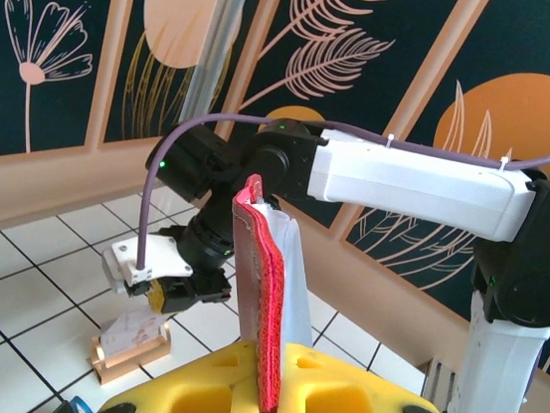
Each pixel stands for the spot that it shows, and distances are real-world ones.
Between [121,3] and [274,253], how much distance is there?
70.8 centimetres

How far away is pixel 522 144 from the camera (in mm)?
656

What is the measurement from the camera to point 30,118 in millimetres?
609

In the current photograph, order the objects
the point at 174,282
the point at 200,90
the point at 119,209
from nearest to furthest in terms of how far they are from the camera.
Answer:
the point at 174,282, the point at 119,209, the point at 200,90

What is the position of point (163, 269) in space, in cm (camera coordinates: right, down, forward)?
(-11.2, 6.3, 38.8)

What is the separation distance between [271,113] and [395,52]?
27.6 centimetres

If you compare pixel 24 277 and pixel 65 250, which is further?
pixel 65 250

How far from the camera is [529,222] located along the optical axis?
0.319 metres

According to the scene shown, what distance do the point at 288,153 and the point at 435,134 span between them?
0.464 metres

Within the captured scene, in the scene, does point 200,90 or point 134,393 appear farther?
point 200,90

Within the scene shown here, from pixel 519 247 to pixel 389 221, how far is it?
1.520 ft

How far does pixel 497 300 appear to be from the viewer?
346 millimetres

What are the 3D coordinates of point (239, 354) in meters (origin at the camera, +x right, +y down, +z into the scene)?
(-0.008, 0.031, 0.082)

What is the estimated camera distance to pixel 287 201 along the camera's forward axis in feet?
2.910

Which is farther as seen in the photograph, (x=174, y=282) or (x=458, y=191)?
(x=174, y=282)

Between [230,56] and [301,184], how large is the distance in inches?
24.09

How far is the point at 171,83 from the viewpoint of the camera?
837 millimetres

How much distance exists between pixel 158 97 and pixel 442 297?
27.72 inches

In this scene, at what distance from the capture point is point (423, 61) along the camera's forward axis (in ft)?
2.287

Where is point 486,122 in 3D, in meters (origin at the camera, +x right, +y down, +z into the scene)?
(0.354, -0.140, 0.673)

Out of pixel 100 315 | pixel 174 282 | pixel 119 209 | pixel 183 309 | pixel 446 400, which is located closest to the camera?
pixel 174 282

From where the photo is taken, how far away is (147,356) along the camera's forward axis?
529mm

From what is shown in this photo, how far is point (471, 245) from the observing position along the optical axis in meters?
0.725
